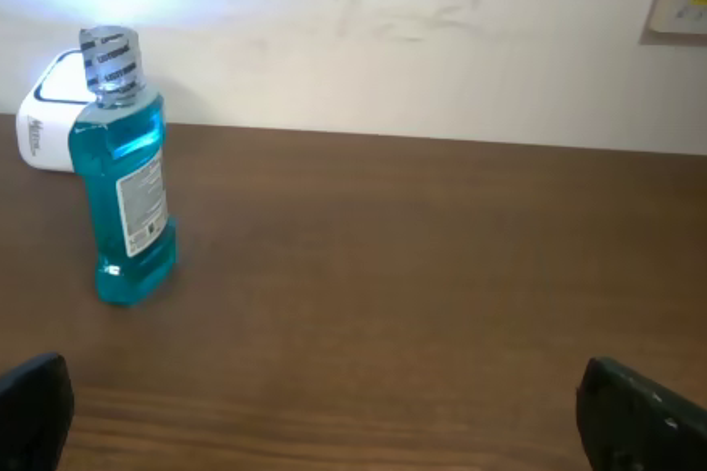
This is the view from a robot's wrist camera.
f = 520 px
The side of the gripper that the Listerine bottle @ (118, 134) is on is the left.
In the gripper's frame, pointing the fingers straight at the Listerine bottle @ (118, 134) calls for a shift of 5 inches left and 1 inch down.
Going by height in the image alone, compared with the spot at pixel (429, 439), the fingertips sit higher.
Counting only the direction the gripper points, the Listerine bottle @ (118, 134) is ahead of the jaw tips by 8 inches.
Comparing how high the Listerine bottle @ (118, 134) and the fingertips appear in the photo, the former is higher.
